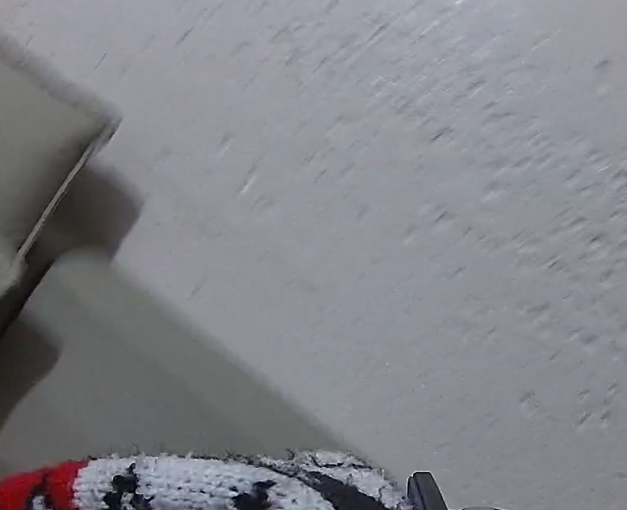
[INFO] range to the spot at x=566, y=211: 68.4cm.
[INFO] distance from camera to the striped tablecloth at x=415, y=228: No striped tablecloth visible.
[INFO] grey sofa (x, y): x=72, y=390
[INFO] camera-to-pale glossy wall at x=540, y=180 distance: 68.9cm.
